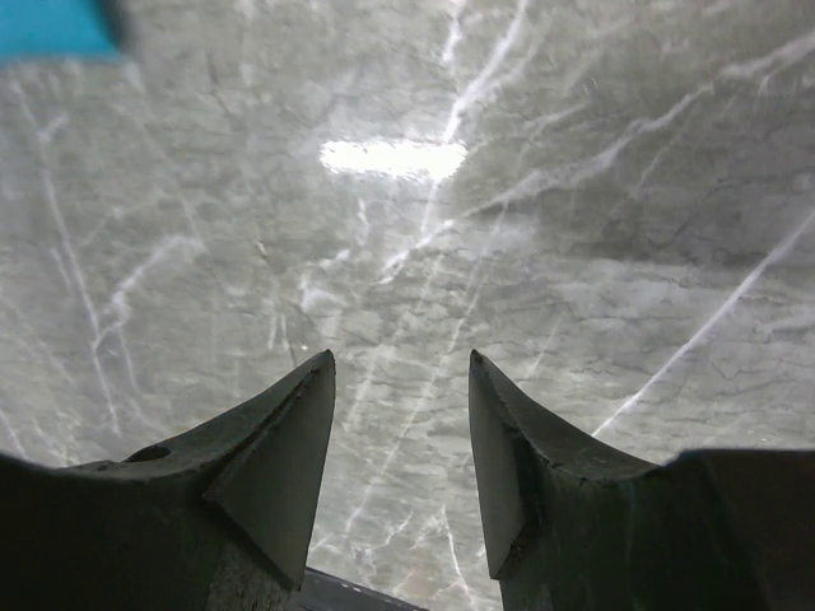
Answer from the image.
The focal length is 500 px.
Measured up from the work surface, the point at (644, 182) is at 0.0 cm.
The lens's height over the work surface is 15.8 cm.
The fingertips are 5.8 cm off the work surface.
